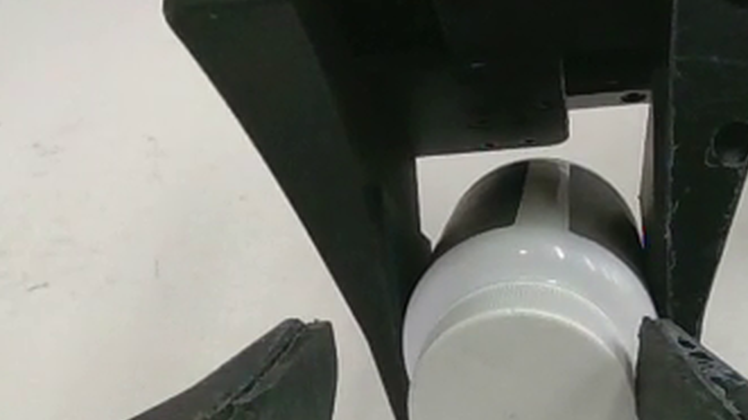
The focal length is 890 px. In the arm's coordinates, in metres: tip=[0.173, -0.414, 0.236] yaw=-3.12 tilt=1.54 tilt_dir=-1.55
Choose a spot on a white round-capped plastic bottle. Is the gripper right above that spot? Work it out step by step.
White round-capped plastic bottle: at (532, 303)
Going straight down, the gripper lands at: (480, 341)
Error right in the image: about 0.010 m
Error up in the image: about 0.005 m
Image right, in the arm's axes = (cos(yaw), sin(yaw)) = (cos(-3.12), sin(-3.12)) = (-1.000, -0.022)
Image up, in the arm's axes = (-sin(yaw), cos(yaw)) = (0.022, -1.000)
Move = error right * image right + error up * image up = 0.010 * (-1.000, -0.022) + 0.005 * (0.022, -1.000) = (-0.010, -0.005) m
Target = tip + move = (0.173, -0.414) + (-0.010, -0.005) = (0.163, -0.419) m
Length of the move = sqrt((-0.010)^2 + (-0.005)^2) = 0.011 m
Lined up (within 0.02 m)? 0.011 < 0.02, so yes
